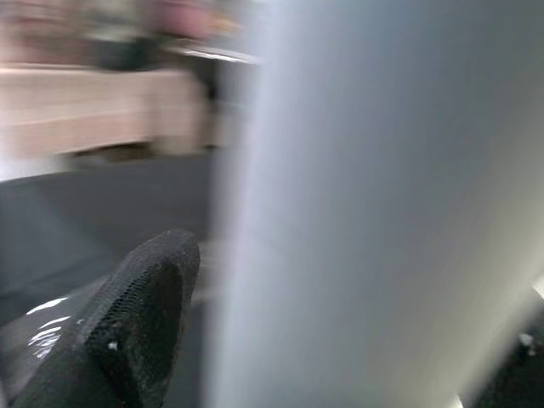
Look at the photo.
How far is the point at (328,26) from me, looking through this camera?
A. 76 mm B. 35 mm C. 51 mm D. 112 mm
B. 35 mm
From where this photo was taken, how far away is the point at (110,368)?
A. 23 mm B. 60 mm C. 38 mm
B. 60 mm
need distance the point at (184,285) to the point at (353,233)
A. 52 mm B. 33 mm
A. 52 mm
How far away from the viewer does the point at (175,291) sit?
A. 41 mm B. 79 mm
B. 79 mm
Please report the distance between the lens and the point at (184,285).
A. 56 mm B. 83 mm
B. 83 mm
Does the point at (526,140) lie beyond 28 mm of the camera?
A. No B. Yes
B. Yes
